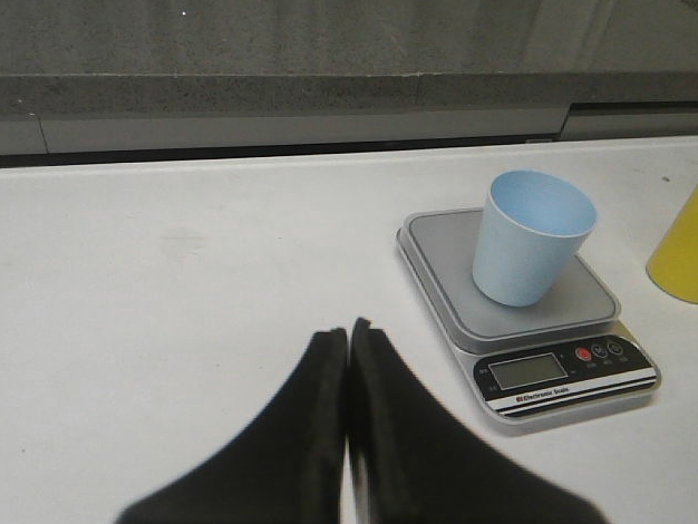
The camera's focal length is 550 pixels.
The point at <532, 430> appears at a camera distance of 0.38 meters.
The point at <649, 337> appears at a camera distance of 0.46 meters.
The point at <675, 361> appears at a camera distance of 0.45 meters.
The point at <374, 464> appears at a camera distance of 0.08 meters.
